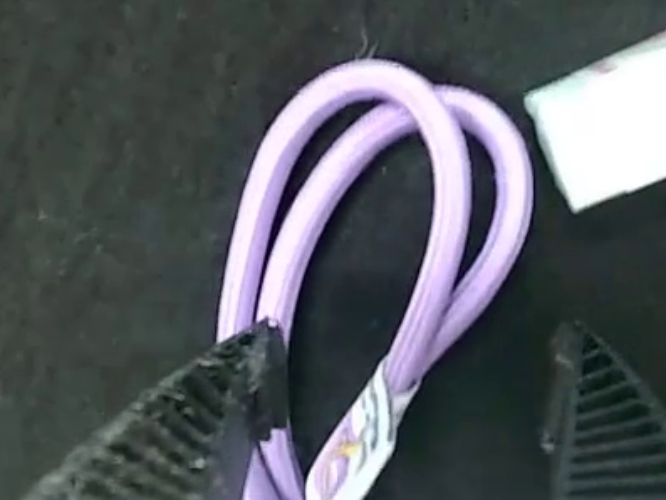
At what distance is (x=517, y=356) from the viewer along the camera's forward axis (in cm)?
15.2

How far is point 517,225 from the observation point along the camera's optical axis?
14.0 centimetres

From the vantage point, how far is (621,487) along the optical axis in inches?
3.70

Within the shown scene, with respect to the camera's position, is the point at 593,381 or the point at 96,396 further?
the point at 96,396

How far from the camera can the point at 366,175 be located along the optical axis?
148mm

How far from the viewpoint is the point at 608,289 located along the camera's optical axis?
14.6 centimetres

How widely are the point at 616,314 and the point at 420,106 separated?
0.056 meters

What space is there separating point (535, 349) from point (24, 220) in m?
0.108

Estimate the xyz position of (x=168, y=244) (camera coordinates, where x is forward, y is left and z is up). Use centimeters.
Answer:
(15.6, 3.4, 0.1)

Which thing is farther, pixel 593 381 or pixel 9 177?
pixel 9 177

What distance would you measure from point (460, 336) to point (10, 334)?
97 mm

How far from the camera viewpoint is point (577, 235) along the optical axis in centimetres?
14.4

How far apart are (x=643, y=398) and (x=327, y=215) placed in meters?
0.065

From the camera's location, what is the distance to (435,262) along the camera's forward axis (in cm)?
14.1

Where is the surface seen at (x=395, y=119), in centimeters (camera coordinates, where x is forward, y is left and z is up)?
(14.1, -1.2, 2.4)

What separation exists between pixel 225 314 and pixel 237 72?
1.88 inches

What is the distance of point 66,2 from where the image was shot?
147 mm

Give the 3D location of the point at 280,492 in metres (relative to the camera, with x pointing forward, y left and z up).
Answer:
(0.154, 0.010, -0.049)

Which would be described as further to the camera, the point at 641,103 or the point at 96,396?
the point at 96,396

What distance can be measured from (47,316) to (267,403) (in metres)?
0.062

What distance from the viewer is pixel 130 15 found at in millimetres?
146
